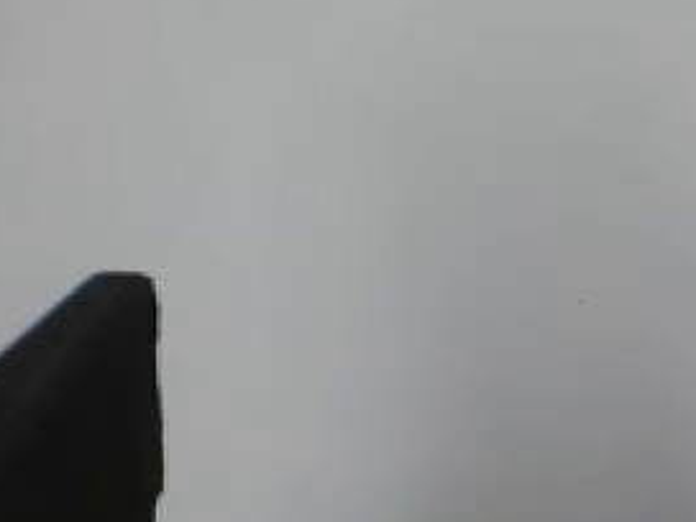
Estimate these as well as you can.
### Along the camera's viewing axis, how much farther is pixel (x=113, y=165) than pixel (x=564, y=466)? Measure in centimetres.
Approximately 5.7 centimetres

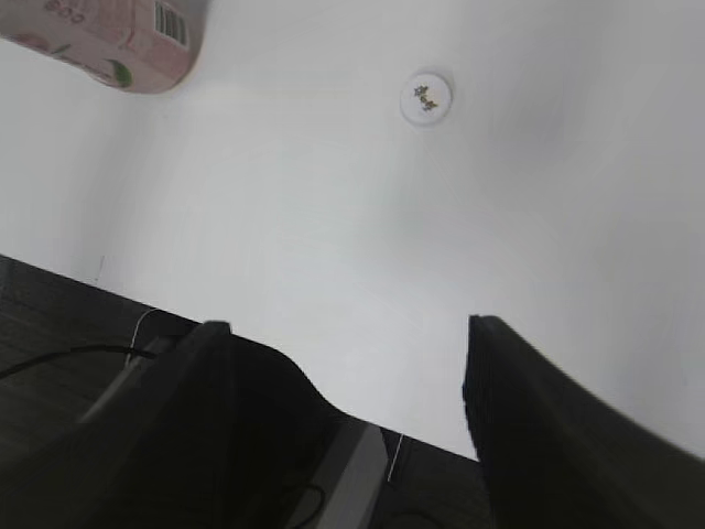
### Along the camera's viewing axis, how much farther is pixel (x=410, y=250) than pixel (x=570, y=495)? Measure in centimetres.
Approximately 25.4 centimetres

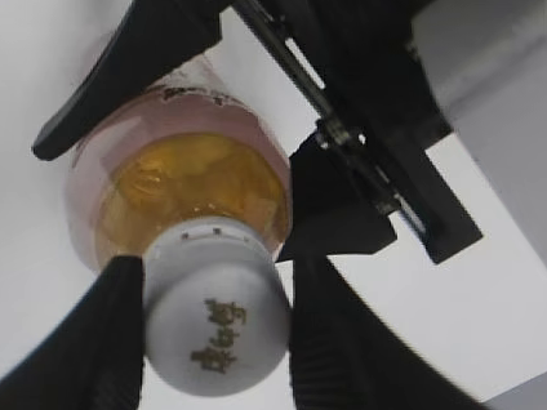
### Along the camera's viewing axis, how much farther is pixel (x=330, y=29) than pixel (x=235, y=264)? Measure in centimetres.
Approximately 5.4 centimetres

